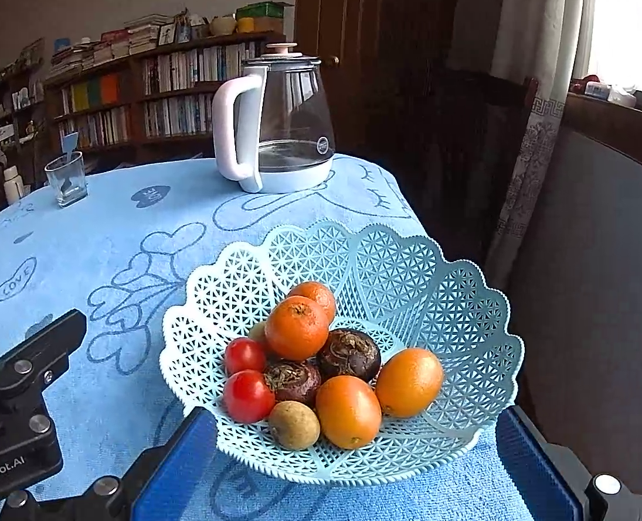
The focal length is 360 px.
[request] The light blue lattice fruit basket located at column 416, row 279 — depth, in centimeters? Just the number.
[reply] 27.4
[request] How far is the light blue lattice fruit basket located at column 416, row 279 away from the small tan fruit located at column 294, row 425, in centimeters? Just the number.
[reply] 15.5
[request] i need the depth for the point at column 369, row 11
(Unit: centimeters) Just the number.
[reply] 150.4
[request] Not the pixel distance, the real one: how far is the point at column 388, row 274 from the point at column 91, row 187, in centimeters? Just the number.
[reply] 55.4
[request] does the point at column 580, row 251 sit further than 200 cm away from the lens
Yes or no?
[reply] No
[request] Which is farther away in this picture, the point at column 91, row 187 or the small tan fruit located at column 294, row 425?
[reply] point at column 91, row 187
